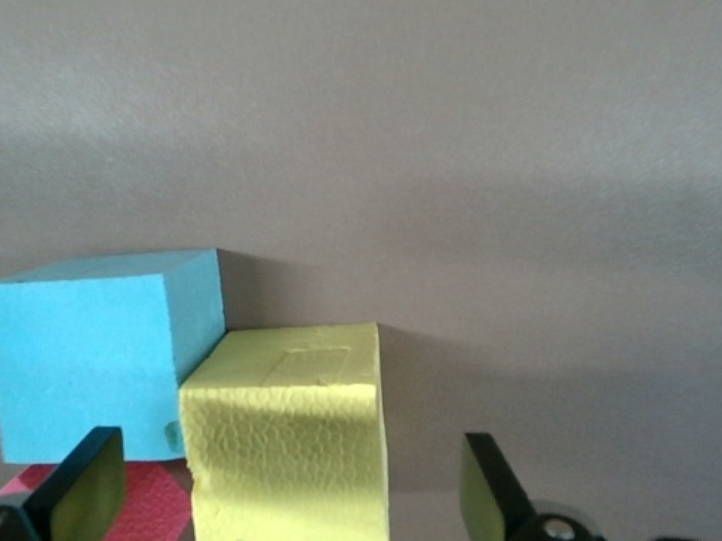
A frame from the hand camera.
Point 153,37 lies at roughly 21 cm from the camera.
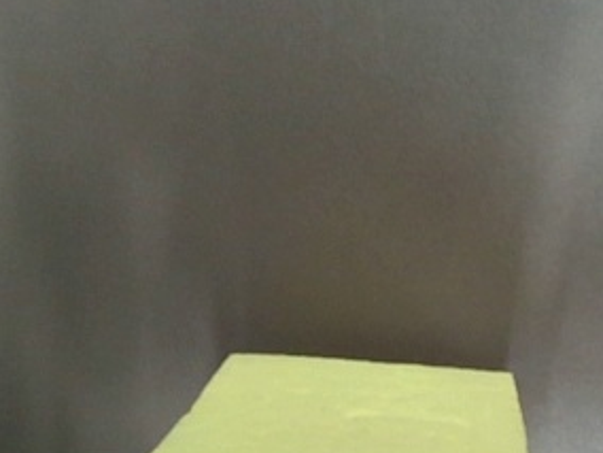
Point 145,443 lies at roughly 20 cm from the camera.
